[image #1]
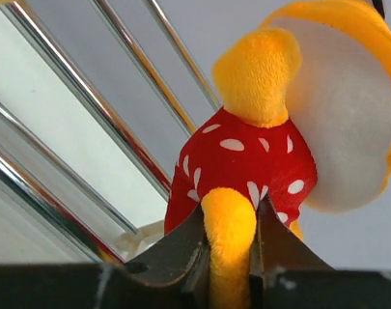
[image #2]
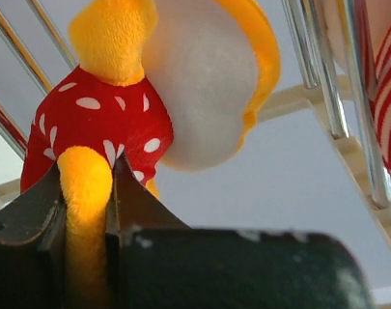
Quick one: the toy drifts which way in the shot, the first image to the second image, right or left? left
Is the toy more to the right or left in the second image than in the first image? left
